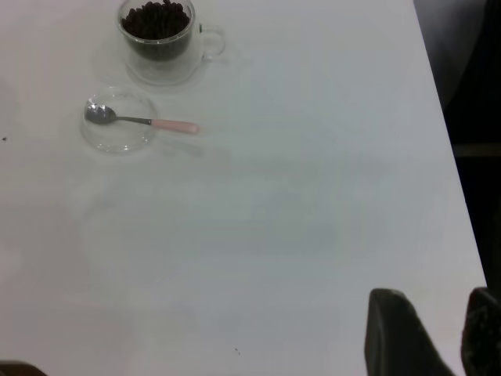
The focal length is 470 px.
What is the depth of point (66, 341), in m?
0.43
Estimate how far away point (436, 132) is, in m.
0.56
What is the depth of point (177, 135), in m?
0.55
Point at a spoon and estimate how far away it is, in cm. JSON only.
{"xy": [102, 115], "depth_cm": 55.2}
